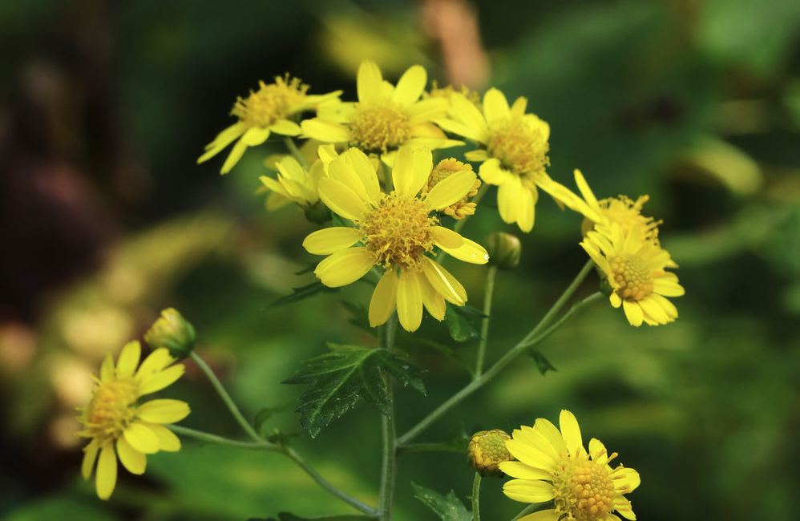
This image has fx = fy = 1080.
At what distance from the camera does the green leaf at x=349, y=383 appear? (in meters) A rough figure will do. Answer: 0.14 meters.
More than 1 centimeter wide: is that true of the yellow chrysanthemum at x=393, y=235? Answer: Yes.
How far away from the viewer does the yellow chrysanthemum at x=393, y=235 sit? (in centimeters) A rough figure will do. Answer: 15 centimeters.
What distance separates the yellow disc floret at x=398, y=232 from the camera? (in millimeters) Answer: 146 millimeters.
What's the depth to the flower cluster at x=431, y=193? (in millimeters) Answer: 149 millimeters.
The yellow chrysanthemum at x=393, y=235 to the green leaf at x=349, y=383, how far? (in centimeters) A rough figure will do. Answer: 2 centimeters.
